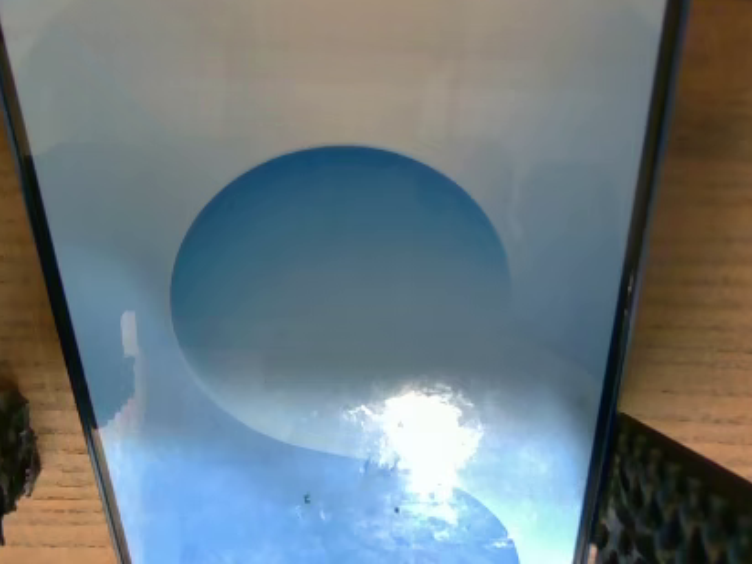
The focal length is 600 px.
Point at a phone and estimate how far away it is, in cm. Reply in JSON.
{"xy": [334, 97], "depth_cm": 6.7}
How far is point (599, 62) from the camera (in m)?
0.065
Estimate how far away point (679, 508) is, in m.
0.074
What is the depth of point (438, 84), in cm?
6.6
